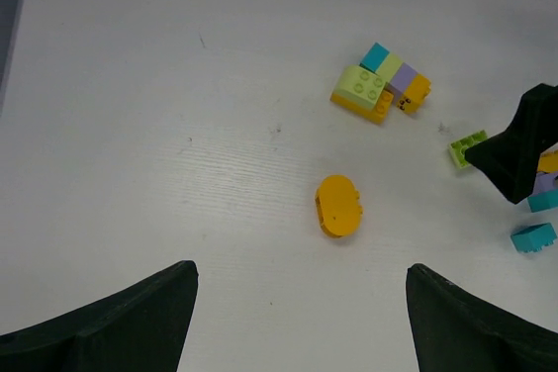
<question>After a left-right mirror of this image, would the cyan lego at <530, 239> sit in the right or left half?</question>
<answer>left</answer>
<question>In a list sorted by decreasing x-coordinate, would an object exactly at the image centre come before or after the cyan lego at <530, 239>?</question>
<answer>after</answer>
